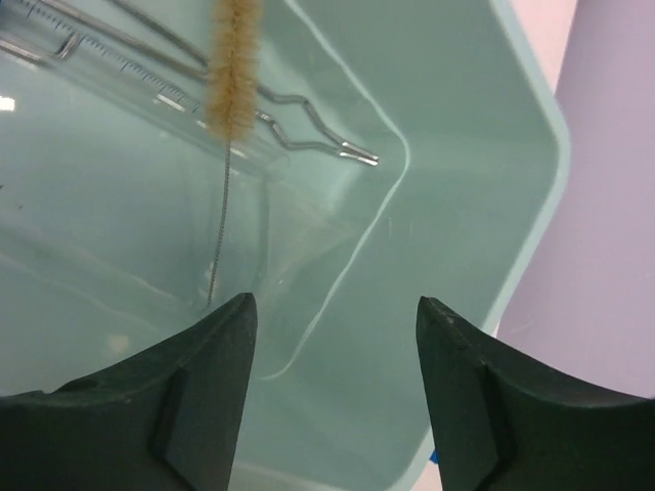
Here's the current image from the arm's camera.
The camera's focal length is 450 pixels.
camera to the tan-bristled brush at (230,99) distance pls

10.4 in.

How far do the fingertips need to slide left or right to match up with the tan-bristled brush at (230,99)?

Left 2.5 in.

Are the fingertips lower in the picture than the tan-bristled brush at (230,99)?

Yes.

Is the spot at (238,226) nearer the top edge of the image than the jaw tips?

Yes.

